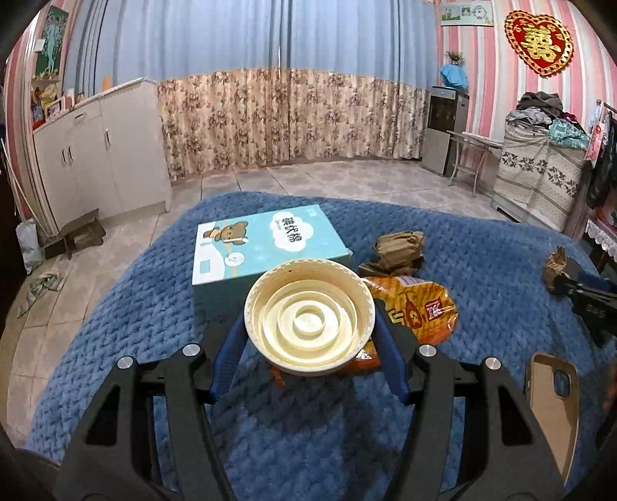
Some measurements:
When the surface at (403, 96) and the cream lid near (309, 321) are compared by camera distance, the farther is the surface at (403, 96).
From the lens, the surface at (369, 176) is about 2.06 metres away.
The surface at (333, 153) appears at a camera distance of 2.38 metres.
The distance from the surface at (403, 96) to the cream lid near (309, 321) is 2.87 metres.
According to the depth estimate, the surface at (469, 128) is 2.02 metres from the camera.
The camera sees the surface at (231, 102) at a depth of 1.71 metres.
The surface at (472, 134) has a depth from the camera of 1.74 metres.
